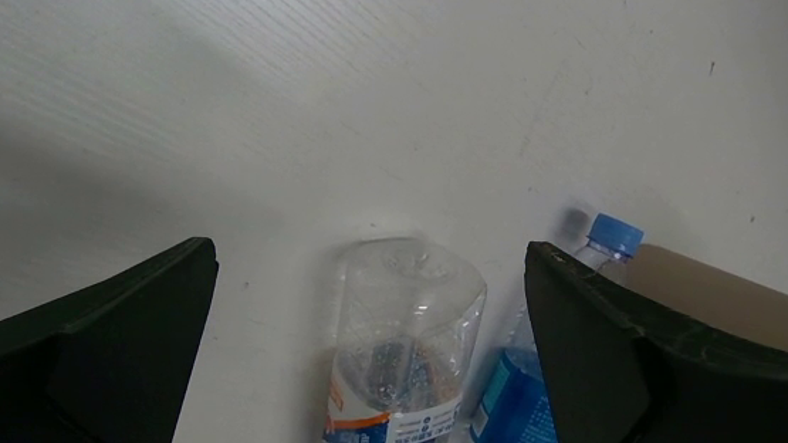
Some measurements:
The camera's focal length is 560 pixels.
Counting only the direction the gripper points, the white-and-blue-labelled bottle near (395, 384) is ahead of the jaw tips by 2 cm.
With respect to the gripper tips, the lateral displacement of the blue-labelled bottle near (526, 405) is 10 cm right.
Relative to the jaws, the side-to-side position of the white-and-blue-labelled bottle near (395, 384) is 1 cm right.
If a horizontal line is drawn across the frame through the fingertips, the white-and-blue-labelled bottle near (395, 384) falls below it.
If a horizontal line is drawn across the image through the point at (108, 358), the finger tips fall above it.
